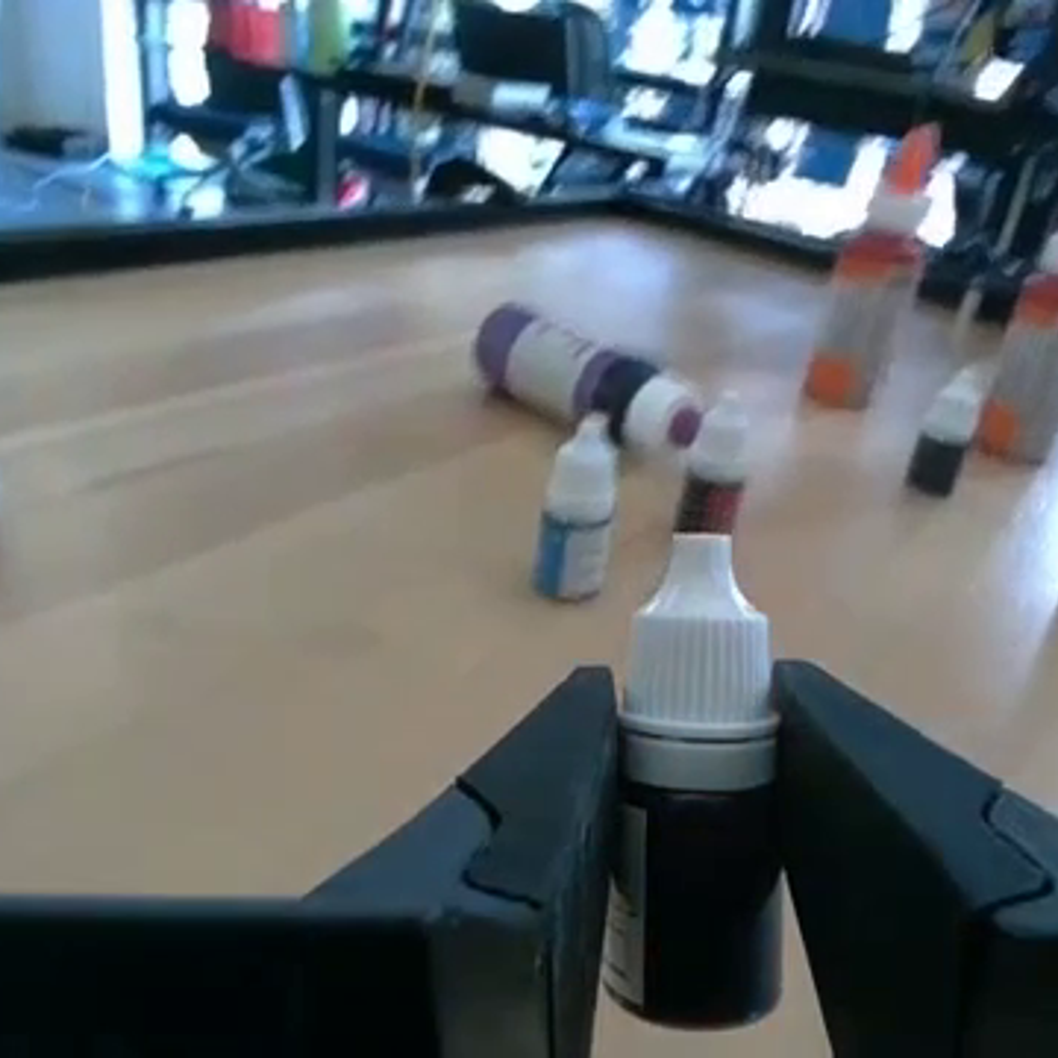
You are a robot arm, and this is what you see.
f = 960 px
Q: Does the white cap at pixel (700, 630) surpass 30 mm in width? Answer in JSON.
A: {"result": false}
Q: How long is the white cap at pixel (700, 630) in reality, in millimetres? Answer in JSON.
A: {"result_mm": 21}
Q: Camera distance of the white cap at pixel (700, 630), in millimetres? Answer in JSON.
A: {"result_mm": 95}
